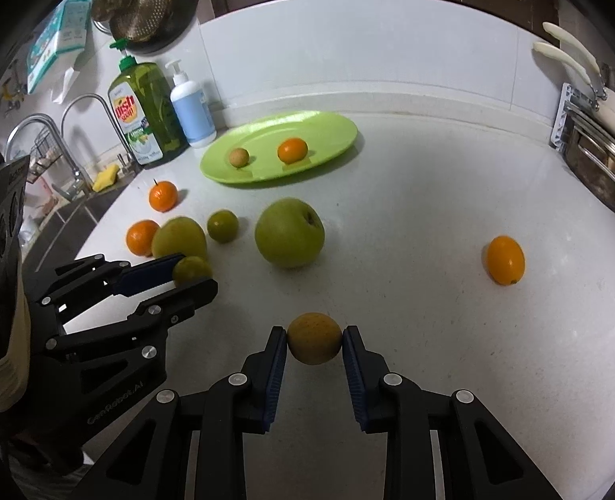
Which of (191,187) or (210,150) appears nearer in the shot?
(191,187)

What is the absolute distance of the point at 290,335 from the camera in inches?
4.53

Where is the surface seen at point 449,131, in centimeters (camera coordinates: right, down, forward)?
(23.2, -20.2, 32.4)

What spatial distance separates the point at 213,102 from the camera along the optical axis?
42.2cm

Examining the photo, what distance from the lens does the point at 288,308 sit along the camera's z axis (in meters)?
0.165

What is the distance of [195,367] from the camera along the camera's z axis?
144mm

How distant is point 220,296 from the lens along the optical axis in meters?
0.180

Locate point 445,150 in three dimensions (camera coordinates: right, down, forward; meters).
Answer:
(0.188, -0.142, 0.281)

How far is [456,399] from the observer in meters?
0.058

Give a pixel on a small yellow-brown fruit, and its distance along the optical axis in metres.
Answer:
[314, 337], 0.109 metres

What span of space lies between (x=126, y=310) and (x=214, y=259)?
0.107m

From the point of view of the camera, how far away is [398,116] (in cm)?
37.3

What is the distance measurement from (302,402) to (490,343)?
0.128 m

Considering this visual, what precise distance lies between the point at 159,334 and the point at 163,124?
0.426 m

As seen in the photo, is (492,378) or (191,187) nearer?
(492,378)

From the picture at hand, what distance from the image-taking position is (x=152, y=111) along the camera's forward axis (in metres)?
0.323

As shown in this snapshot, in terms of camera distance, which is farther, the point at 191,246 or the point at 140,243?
the point at 140,243
